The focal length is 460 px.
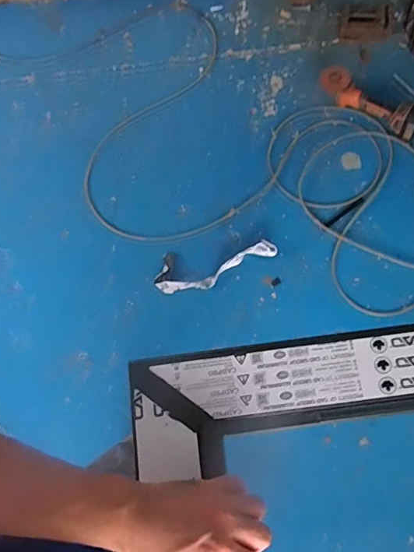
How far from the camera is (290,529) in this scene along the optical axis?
125.2 centimetres

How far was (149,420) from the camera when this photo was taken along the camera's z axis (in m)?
0.486

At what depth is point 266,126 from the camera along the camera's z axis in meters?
1.628

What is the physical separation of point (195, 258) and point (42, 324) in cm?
52.1

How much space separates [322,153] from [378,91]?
290 mm

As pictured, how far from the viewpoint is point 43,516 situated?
0.368m

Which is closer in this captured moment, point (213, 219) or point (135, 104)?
point (213, 219)

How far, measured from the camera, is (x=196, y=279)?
145.9 cm

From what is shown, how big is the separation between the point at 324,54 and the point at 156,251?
37.18 inches

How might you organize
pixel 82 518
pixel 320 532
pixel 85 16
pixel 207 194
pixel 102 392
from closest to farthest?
pixel 82 518, pixel 320 532, pixel 102 392, pixel 207 194, pixel 85 16

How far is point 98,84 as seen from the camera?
1.745 metres

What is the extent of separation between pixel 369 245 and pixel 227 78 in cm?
79.8

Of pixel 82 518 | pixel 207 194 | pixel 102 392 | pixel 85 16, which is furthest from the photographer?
pixel 85 16

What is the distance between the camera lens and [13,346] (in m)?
1.449

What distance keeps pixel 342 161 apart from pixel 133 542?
4.606 feet

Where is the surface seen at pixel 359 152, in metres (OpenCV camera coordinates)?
(0.512, -0.411, 1.546)

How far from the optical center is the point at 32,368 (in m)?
1.429

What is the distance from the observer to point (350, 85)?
5.126ft

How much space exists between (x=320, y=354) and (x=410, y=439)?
95.0 centimetres

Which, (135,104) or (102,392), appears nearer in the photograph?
(102,392)

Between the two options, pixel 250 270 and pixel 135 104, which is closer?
pixel 250 270

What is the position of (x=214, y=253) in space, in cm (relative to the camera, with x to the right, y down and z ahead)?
(2.4, -7.1, 147.8)

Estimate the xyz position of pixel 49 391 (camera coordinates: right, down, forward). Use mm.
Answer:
(-475, 348, 1407)
